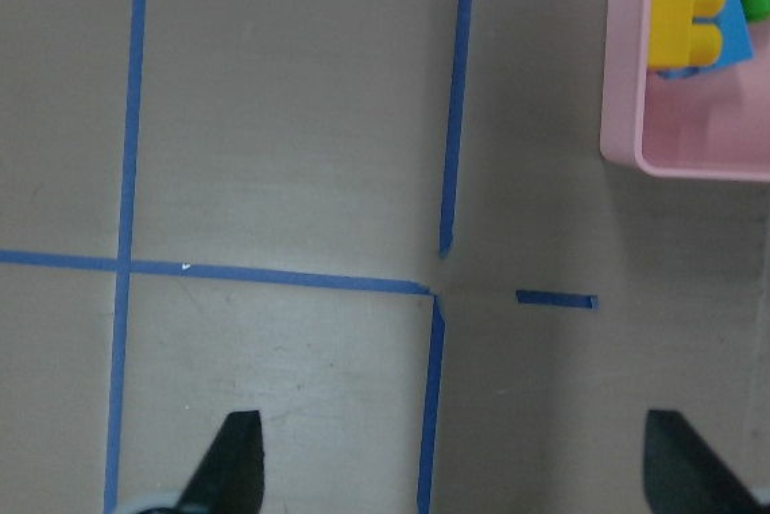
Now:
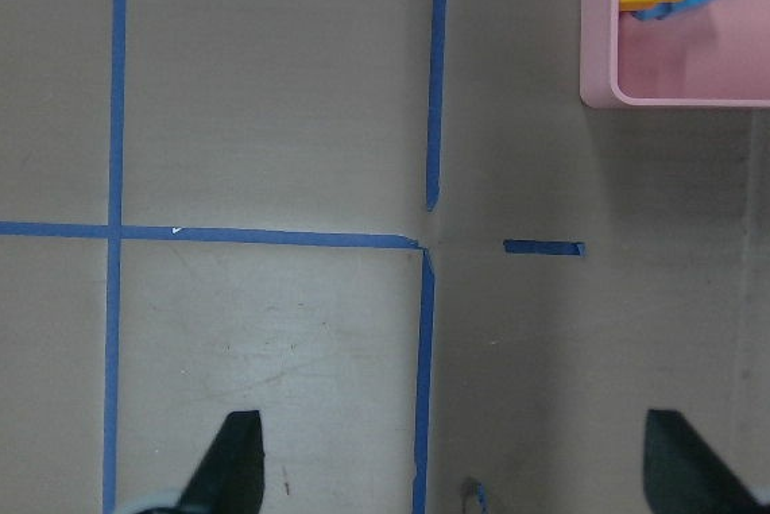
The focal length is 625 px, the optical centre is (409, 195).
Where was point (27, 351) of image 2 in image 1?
[33, 380]
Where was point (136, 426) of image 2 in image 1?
[139, 460]
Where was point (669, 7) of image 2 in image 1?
[696, 69]
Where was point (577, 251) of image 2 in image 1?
[590, 304]
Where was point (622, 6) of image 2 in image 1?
[649, 68]
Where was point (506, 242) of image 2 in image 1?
[518, 292]
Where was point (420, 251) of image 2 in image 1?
[430, 298]
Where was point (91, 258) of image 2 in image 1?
[98, 290]
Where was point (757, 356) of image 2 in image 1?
[764, 418]
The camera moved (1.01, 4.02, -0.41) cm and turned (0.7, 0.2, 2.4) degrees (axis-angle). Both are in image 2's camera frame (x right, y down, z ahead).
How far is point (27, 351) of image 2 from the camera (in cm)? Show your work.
Match in image 1: (33, 380)
Lens distortion: small
Corrected for the turn = (33, 380) rotated by (-0.7, -0.2, -2.4) degrees = (37, 404)
Parallax in y = 404 - 351 = 53 px
Pixels from centre = 404 - 195 = 209 px
Depth = (focal length * move down - pixels from centre * move ahead) / parallax = (625 * 4.02 - 209 * (-0.41)) / 53 = (2512.5 - (-85.69)) / 53 = 2598.19 / 53 = 49.0 cm
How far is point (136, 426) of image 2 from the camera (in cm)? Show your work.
Match in image 1: (139, 460)
Lens distortion: small
Corrected for the turn = (139, 460) rotated by (-0.7, -0.2, -2.4) degrees = (147, 481)
Parallax in y = 481 - 426 = 55 px
Pixels from centre = 481 - 195 = 286 px
Depth = (focal length * move down - pixels from centre * move ahead) / parallax = (625 * 4.02 - 286 * (-0.41)) / 55 = (2512.5 - (-117.26)) / 55 = 2629.76 / 55 = 47.8 cm
